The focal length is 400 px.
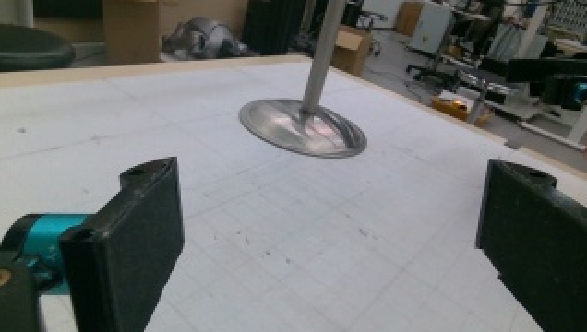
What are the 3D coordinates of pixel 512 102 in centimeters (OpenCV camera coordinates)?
(178.7, -52.1, 326.1)

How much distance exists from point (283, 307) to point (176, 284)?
60 mm

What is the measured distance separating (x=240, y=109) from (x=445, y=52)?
3.67m

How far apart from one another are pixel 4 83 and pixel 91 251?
413 millimetres

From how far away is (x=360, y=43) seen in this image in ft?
9.21

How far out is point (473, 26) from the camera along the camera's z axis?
3.47 metres

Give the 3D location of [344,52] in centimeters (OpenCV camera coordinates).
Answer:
(36.0, -80.7, 284.0)

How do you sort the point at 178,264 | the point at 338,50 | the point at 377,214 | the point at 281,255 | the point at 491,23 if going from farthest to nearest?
1. the point at 491,23
2. the point at 338,50
3. the point at 377,214
4. the point at 281,255
5. the point at 178,264

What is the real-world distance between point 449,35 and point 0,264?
12.977 feet

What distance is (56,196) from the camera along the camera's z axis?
0.26 meters

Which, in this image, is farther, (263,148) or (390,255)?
(263,148)

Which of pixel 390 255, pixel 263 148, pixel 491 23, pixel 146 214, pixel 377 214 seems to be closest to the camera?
pixel 146 214

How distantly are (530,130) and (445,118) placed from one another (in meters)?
2.85

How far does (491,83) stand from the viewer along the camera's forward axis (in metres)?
1.96

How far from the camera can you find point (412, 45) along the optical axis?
3845 millimetres

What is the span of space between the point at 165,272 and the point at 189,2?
10.019 ft

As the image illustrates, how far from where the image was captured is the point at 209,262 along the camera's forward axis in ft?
0.79

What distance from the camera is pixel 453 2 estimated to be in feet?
12.01

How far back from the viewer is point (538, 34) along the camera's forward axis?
3.14 m

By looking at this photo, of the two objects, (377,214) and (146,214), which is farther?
(377,214)

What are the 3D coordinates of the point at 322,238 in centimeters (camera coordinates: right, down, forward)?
(2.0, 5.2, 28.6)

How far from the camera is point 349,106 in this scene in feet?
1.87

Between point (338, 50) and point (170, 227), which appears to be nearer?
point (170, 227)
